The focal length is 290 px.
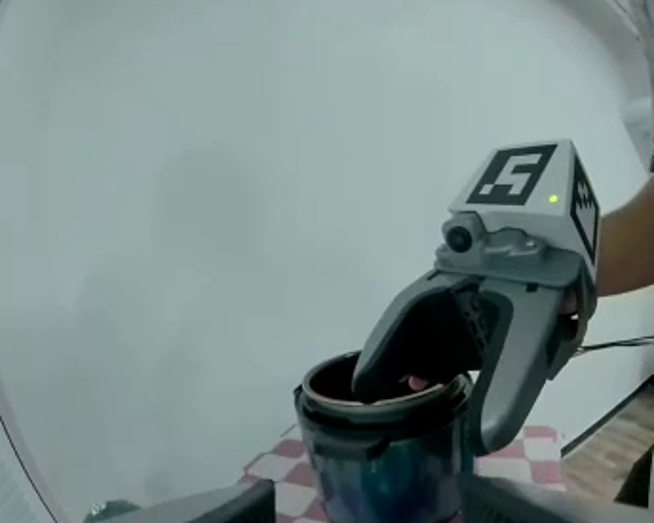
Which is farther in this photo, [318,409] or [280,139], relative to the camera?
[280,139]

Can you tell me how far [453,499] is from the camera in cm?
26.0

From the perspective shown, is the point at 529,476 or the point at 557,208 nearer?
the point at 557,208

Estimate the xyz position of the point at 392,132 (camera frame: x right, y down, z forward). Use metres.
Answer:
(0.183, -0.387, 0.838)

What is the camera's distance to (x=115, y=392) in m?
0.59

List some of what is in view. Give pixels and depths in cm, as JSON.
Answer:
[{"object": "pot", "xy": [384, 451], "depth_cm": 25.1}]

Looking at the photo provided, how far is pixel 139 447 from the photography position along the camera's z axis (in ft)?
1.92

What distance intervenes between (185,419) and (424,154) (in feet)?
3.30

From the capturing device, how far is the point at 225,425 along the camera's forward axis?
0.65 m

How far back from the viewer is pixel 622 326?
104.4 cm

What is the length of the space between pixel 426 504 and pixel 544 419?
1168mm

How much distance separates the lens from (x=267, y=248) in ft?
2.36

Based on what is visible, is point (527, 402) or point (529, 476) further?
point (529, 476)

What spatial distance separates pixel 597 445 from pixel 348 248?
1735mm

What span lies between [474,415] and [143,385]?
764 mm

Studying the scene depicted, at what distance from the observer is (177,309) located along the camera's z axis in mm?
652

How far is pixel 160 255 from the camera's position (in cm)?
65.4

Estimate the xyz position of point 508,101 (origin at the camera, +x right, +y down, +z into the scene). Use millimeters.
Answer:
(683, -678, 997)
